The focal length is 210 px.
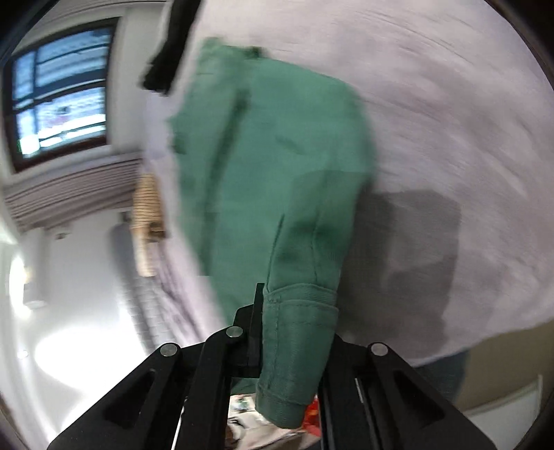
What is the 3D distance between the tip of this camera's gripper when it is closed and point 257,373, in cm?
6.5

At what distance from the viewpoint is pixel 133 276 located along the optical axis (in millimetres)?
1475

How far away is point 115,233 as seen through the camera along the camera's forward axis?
5.598ft

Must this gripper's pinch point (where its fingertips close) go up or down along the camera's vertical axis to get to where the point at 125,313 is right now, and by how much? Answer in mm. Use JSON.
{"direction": "down", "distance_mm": 619}

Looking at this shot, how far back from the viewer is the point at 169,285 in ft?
3.667

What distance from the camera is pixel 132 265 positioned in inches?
60.17

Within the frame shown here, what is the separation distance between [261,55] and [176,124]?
32.8cm

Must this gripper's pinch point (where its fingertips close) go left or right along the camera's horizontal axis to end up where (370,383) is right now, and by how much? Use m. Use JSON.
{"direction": "right", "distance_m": 0.034}

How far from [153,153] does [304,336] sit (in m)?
1.138

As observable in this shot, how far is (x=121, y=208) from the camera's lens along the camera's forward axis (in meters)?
2.130

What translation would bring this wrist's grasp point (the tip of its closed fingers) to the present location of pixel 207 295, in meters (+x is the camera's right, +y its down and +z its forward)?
(-0.209, 0.157, 0.523)

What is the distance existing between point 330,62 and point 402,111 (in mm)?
80

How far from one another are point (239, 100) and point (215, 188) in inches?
6.11

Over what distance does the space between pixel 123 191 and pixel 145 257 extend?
4.081 feet

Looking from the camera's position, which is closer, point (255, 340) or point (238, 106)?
point (255, 340)

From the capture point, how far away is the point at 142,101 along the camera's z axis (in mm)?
1358

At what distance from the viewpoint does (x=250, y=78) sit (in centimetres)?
19.1

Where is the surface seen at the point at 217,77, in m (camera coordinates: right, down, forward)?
(-0.081, -0.238, 0.248)

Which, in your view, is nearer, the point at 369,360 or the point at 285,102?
the point at 369,360

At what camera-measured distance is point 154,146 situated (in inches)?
34.57

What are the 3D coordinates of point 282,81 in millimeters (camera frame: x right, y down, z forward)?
(9, -138, 155)

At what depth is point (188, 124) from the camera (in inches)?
14.95

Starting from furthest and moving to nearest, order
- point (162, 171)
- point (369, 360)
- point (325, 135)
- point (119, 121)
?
point (119, 121) > point (162, 171) > point (325, 135) > point (369, 360)

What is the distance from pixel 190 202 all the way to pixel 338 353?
1.562ft

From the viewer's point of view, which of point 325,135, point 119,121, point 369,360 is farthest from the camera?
point 119,121

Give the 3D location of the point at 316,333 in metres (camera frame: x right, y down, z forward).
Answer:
(0.016, 0.035, 0.069)
